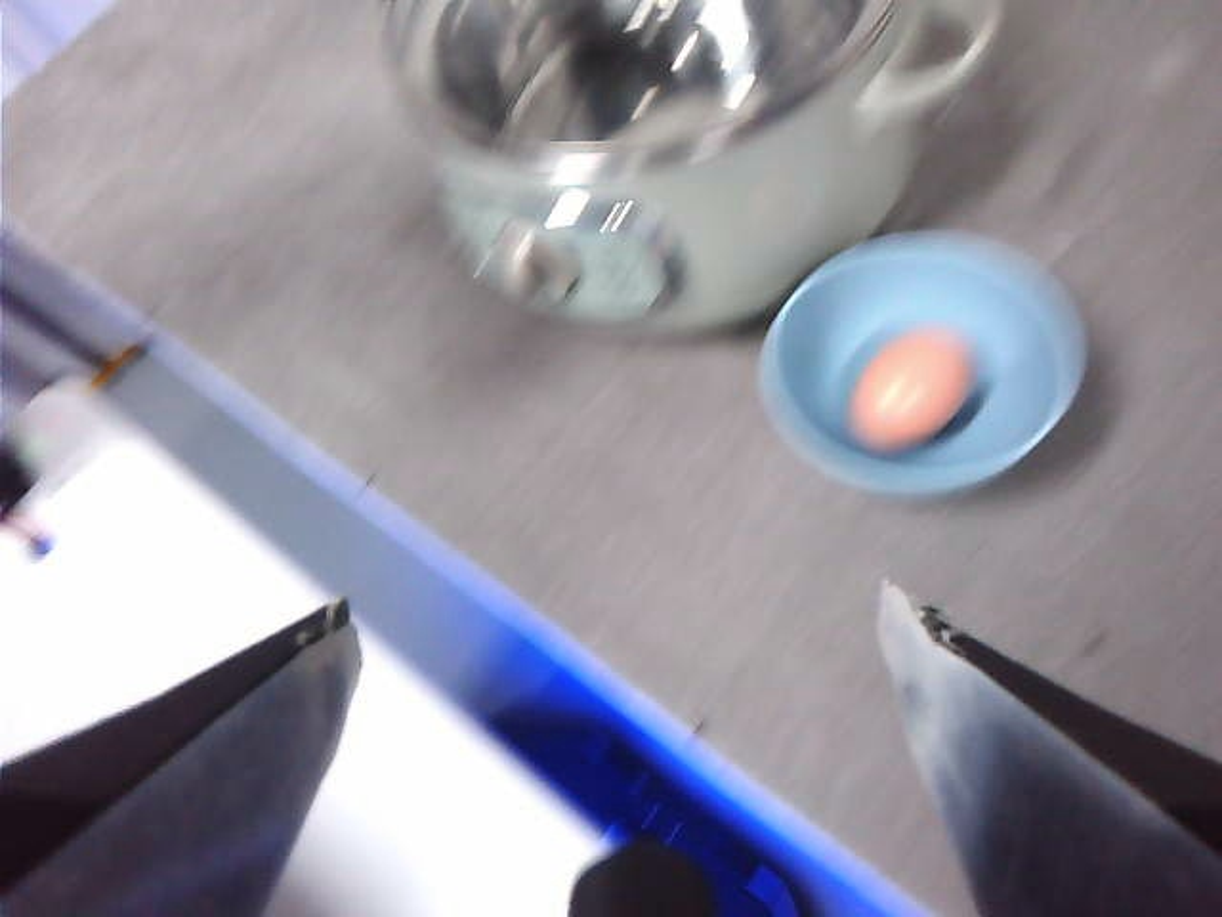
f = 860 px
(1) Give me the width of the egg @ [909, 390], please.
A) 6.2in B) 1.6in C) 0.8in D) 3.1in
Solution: B
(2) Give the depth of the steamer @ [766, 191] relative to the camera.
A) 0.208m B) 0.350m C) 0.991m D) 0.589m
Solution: B
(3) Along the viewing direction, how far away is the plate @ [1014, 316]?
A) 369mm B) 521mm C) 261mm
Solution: A
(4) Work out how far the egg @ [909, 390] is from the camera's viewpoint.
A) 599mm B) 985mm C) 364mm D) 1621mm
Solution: C
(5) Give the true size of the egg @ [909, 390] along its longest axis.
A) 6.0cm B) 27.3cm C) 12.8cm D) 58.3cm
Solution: A
